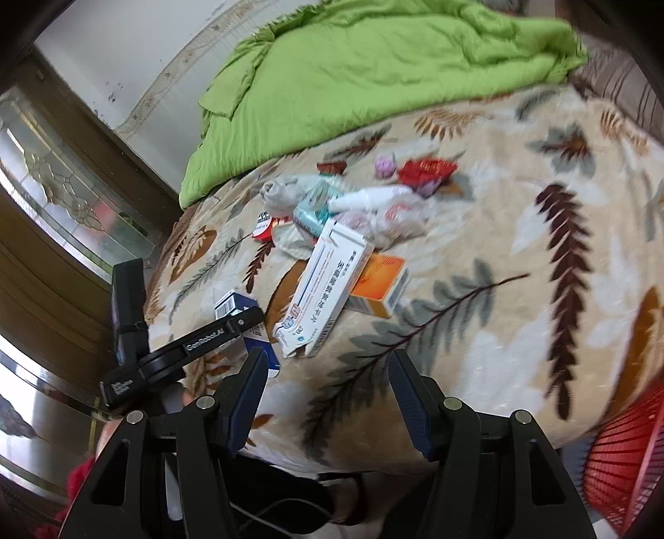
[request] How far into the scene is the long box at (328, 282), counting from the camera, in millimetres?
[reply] 205 mm
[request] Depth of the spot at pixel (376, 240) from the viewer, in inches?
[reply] 9.5 in
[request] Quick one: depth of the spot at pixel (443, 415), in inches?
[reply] 2.7 in
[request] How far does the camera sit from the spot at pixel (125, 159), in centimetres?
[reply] 77.0 cm
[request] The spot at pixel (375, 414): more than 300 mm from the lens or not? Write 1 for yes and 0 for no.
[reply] 0
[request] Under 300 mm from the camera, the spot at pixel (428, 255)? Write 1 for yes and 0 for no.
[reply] 1
